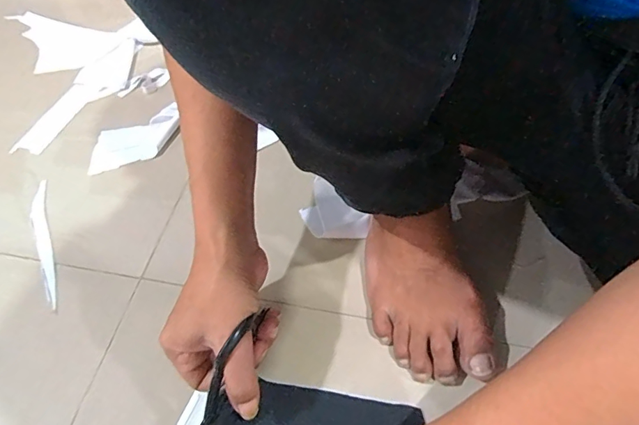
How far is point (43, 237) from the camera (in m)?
0.488
